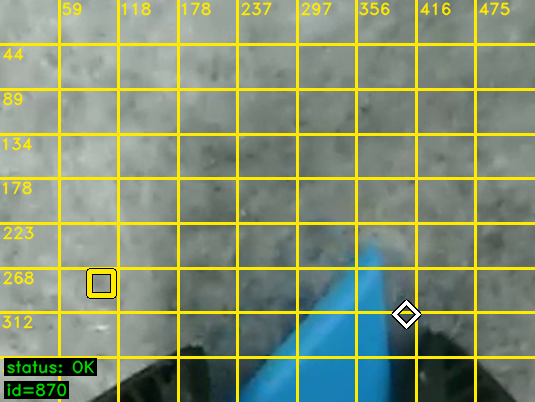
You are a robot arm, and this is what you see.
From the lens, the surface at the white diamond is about 118 millimeters away.
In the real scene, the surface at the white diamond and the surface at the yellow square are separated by 43 millimeters, point to point.
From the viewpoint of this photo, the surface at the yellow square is 118 millimeters away.
